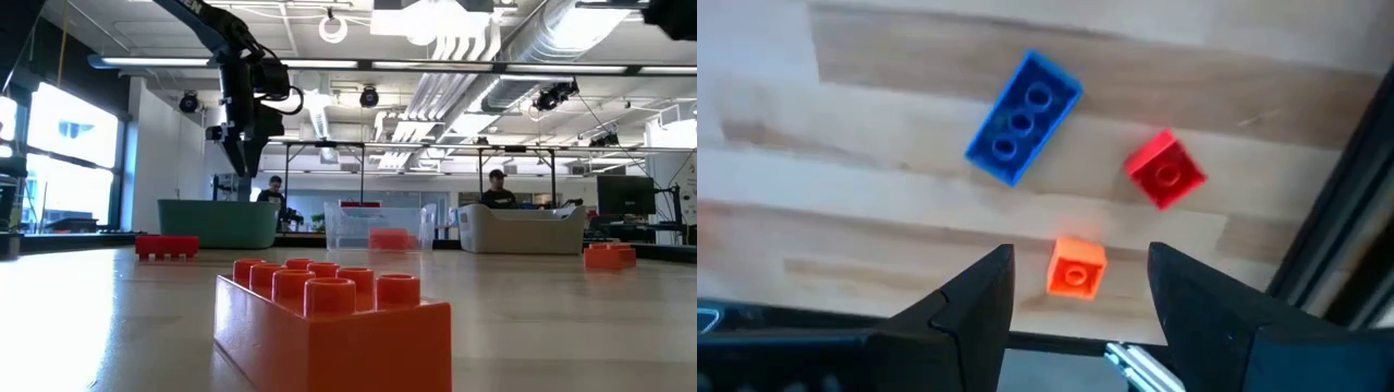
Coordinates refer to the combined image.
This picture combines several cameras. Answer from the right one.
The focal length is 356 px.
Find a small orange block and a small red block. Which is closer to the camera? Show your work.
Small orange block: pixel (1077, 267), depth ≈ 22.9 cm
Small red block: pixel (1165, 170), depth ≈ 19.5 cm
Depths: 19.5 < 22.9
Closer: small red block
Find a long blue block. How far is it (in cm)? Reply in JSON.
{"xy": [1022, 116], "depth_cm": 18.3}
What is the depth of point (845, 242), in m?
0.248
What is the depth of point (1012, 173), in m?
0.197
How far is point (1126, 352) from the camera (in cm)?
28.8
